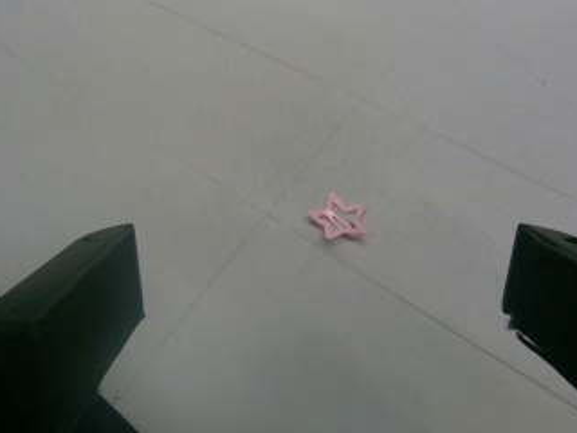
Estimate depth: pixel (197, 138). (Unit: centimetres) 22.6 centimetres.
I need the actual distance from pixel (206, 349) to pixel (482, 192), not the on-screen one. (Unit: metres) 0.157 metres.
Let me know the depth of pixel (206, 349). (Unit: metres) 0.174 metres.
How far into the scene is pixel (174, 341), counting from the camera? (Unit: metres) 0.176 metres.
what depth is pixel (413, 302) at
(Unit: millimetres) 179 millimetres.
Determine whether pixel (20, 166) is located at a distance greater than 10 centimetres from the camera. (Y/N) Y.
